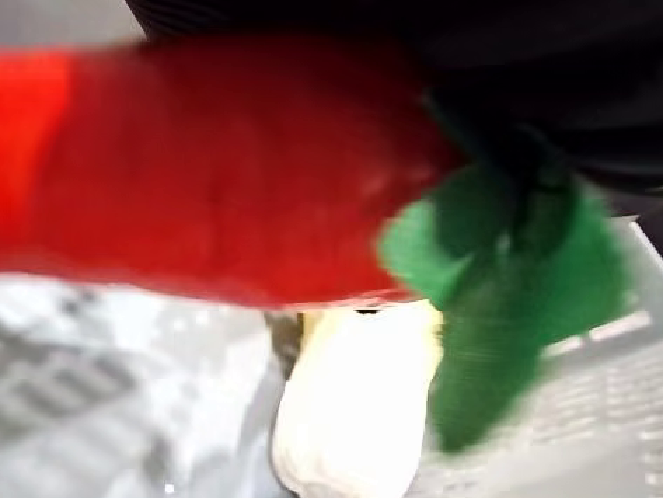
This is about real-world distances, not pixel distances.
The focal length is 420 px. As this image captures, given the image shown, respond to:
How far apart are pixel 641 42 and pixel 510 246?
1.30 inches

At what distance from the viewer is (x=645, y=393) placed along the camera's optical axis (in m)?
0.214

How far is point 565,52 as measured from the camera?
0.226 ft

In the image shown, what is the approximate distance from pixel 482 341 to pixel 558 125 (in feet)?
0.118

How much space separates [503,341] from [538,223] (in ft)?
0.067

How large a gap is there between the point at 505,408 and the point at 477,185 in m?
0.045

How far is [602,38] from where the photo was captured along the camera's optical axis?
6.3 centimetres

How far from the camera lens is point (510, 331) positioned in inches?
2.69

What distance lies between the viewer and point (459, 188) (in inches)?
2.62

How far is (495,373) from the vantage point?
0.075 metres

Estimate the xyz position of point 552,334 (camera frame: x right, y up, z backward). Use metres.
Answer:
(0.038, -0.015, -0.071)

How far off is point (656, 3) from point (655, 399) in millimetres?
225

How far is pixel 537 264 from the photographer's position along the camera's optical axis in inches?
2.48

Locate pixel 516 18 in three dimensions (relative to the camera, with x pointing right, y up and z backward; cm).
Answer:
(2.8, 3.5, -6.7)

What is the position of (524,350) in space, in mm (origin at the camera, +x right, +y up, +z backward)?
(33, -17, -71)

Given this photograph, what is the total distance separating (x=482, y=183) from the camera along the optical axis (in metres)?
0.067

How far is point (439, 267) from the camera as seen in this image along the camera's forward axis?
0.066 m

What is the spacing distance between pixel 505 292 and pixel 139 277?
0.077 meters
